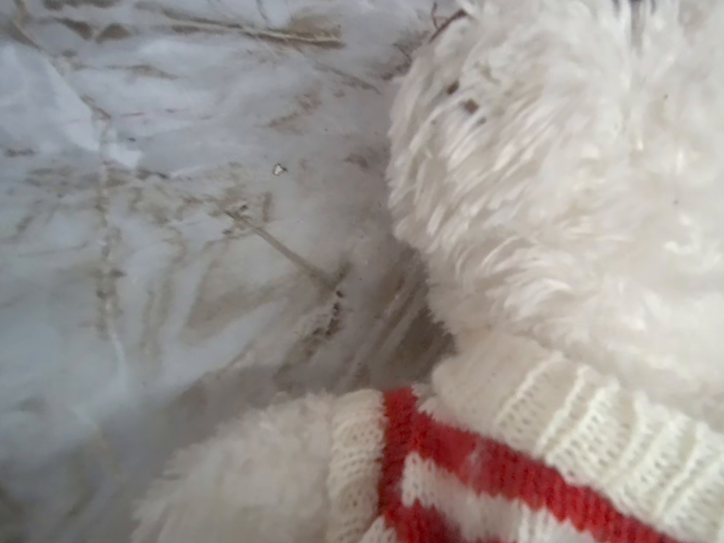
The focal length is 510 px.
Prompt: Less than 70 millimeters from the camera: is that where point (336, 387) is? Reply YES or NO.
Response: NO.

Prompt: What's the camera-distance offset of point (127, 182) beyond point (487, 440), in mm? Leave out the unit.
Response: 63

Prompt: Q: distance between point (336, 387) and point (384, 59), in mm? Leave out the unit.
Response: 111

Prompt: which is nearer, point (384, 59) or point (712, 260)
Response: point (712, 260)

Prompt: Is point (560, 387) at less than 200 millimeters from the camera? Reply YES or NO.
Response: YES.

